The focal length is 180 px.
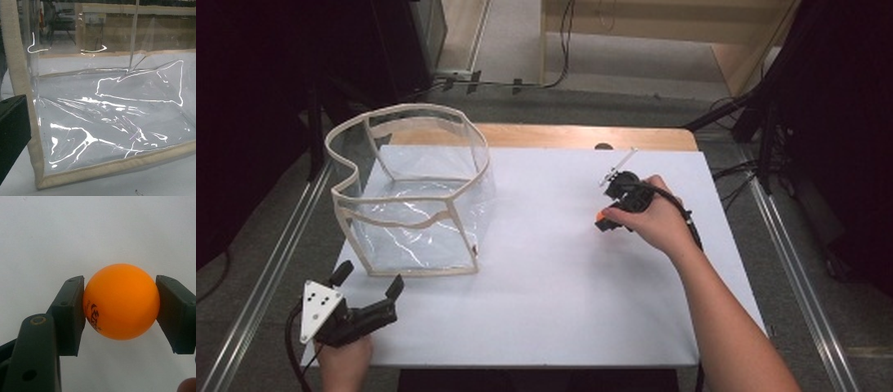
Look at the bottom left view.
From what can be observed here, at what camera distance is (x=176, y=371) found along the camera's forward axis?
0.464ft

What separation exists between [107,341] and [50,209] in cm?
12.3

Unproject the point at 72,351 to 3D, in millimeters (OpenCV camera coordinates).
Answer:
(-11, 26, 80)

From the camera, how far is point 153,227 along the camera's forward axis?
0.146 metres

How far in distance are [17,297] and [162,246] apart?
131 millimetres

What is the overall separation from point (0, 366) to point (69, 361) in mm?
92

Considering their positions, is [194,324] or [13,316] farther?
[13,316]

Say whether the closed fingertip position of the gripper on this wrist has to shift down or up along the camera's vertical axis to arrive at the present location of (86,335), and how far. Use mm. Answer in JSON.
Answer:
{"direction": "down", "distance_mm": 28}

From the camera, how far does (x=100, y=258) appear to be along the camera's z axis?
0.150 m

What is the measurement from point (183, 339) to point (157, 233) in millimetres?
100

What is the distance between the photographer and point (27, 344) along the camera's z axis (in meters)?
0.061

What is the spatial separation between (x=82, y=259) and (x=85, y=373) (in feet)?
0.317

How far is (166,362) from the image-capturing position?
0.143 meters

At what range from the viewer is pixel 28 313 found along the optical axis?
15.6 cm

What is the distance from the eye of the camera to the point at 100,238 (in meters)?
0.150

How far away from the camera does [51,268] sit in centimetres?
15.4

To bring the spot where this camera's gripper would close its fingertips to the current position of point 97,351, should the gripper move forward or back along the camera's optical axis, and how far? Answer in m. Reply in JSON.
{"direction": "forward", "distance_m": 0.037}

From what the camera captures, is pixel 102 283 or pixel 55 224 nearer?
pixel 102 283

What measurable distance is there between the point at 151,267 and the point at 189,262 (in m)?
0.031

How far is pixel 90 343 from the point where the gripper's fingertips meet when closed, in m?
0.056

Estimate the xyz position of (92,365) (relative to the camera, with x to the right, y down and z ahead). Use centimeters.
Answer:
(-0.4, 6.0, 14.9)

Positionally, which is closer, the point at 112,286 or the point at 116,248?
the point at 112,286

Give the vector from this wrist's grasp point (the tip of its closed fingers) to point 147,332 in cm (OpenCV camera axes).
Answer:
(2.6, 2.6, 3.3)

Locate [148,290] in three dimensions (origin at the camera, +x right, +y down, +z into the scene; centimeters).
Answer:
(2.4, -0.2, 8.3)

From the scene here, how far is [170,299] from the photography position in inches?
3.26
